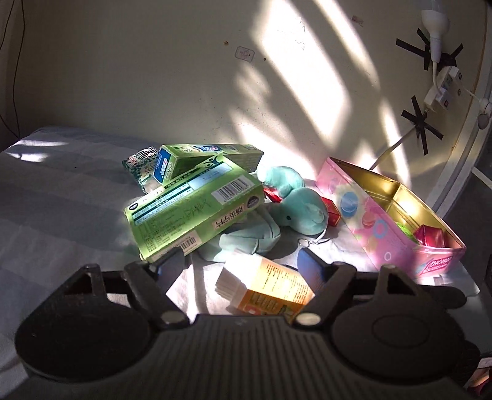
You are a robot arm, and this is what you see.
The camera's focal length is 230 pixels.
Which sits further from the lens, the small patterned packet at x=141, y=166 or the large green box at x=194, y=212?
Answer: small patterned packet
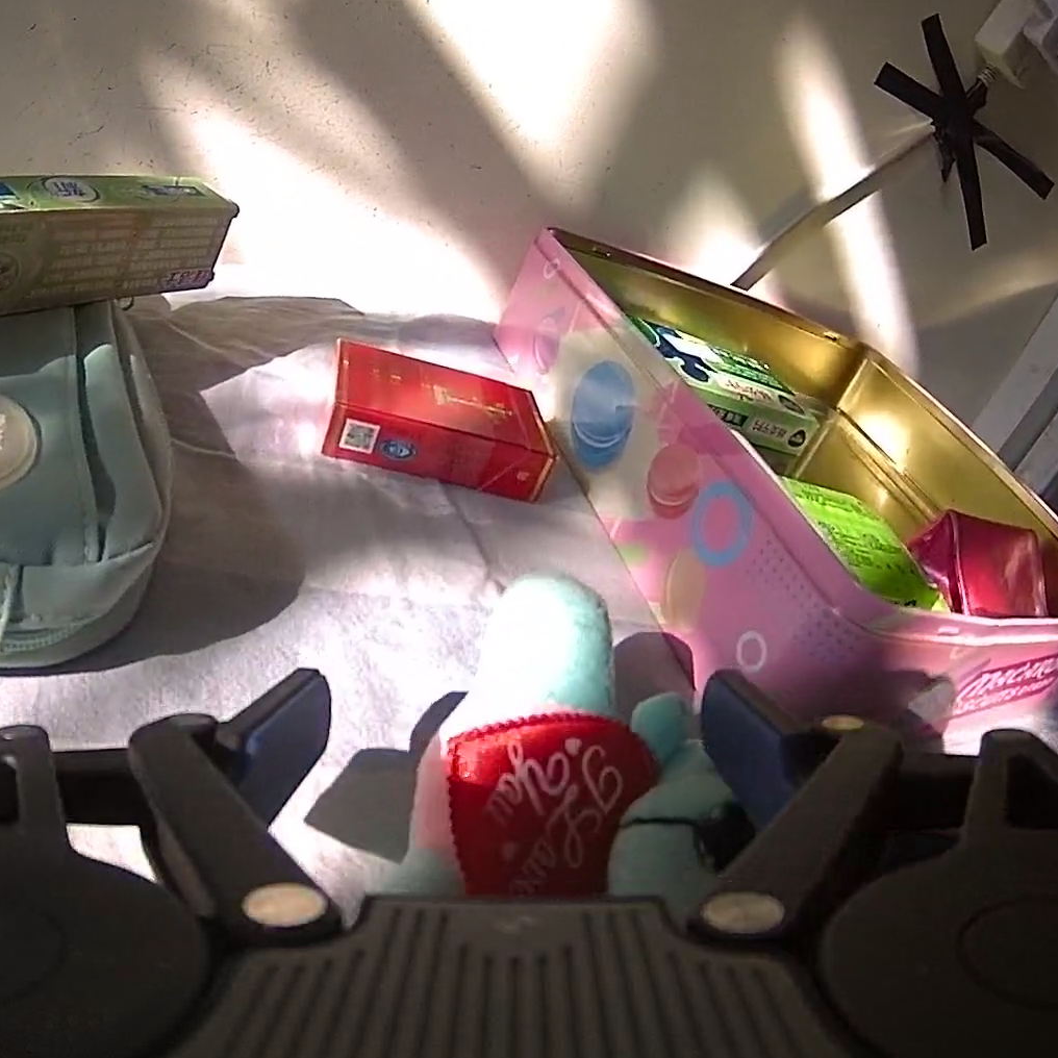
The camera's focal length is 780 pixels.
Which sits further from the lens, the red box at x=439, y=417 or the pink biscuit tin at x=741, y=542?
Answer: red box
